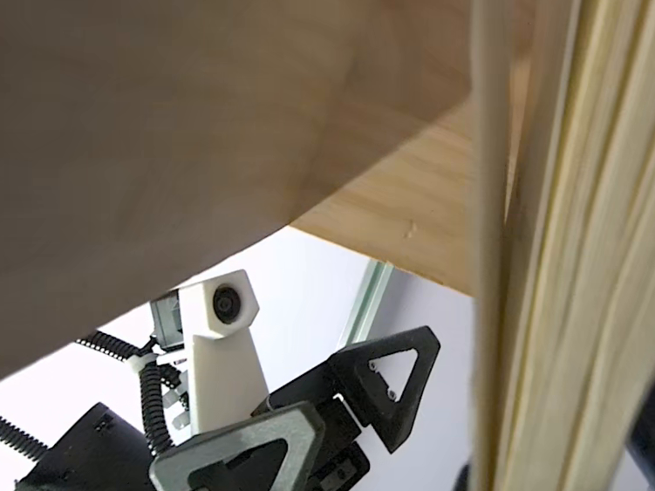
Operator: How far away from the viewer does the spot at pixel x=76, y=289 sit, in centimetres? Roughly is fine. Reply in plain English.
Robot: That's 14 cm.
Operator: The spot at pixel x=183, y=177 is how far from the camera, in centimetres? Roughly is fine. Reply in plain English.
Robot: That's 16 cm.
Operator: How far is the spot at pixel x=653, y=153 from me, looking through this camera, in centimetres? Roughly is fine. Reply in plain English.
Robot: About 5 cm from the camera.
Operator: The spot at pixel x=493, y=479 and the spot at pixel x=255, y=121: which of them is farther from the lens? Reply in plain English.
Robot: The spot at pixel x=255, y=121 is further away.
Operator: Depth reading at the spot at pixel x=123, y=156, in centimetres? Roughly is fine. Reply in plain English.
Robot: Around 13 cm.
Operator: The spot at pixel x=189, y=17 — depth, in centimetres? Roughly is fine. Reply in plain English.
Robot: Roughly 13 cm from the viewpoint.
